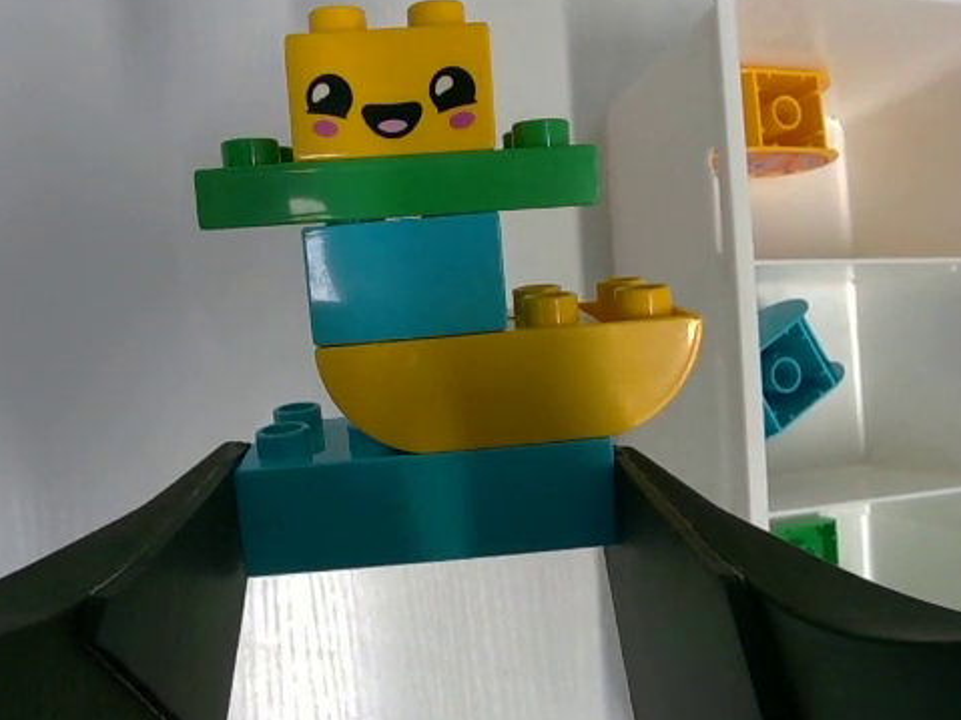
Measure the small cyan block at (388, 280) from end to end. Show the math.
Real size ≈ 3.0 cm
Endpoints: (307, 288), (503, 269)
Apparent size = √((503 - 307)² + (288 - 269)²) = 197 px
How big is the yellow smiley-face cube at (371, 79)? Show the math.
Real size ≈ 3.0 cm
Endpoints: (287, 85), (489, 73)
Apparent size = √((489 - 287)² + (85 - 73)²) = 202 px
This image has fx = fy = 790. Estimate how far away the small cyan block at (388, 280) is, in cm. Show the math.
Distance = focal length · real size / apparent size = 790 · 3.0 / 197 = 12.0 cm
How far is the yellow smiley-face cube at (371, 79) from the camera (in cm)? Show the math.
Distance = focal length · real size / apparent size = 790 · 3.0 / 202 = 11.7 cm
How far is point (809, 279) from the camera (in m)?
0.34
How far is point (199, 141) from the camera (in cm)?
27.9
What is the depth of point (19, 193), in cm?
26.2
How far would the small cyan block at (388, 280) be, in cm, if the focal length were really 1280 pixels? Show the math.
Distance = focal length · real size / apparent size = 1280 · 3.0 / 197 = 19.5 cm
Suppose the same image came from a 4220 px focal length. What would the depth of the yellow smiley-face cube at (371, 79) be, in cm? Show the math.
Distance = focal length · real size / apparent size = 4220 · 3.0 / 202 = 62.7 cm
